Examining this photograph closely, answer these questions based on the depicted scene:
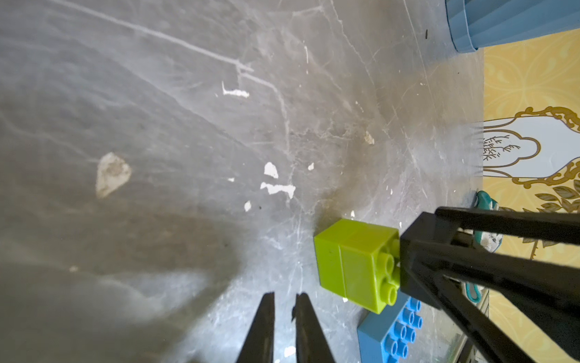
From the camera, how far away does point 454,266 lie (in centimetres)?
10.4

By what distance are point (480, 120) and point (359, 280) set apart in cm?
55.0

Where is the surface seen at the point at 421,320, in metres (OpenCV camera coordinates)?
(0.112, 0.111, 0.205)

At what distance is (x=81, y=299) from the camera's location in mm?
69

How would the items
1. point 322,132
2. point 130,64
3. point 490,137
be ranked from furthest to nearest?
point 490,137 → point 322,132 → point 130,64

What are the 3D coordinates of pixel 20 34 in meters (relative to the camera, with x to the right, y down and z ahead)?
(-0.073, -0.037, 0.059)

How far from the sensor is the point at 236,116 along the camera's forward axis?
0.342 feet

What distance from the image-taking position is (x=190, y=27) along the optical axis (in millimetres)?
89

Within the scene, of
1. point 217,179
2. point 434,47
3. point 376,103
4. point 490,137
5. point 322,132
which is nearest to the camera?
point 217,179

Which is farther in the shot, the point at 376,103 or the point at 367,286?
the point at 376,103

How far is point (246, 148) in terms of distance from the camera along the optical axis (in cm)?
10.8

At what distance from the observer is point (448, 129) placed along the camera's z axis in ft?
1.11

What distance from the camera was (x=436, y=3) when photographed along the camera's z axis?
0.965ft

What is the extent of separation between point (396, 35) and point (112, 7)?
0.741 ft

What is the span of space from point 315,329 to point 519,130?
69.3 cm

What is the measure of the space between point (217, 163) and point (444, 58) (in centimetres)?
35.6

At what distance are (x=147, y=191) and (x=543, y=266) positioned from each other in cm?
14.5

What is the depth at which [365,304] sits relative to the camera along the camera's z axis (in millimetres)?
125

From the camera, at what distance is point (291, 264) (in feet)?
0.43

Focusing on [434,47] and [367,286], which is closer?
[367,286]

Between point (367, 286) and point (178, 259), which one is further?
point (367, 286)

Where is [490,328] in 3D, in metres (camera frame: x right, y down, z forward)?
(0.085, 0.059, 0.103)

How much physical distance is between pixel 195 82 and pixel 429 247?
12.1 centimetres
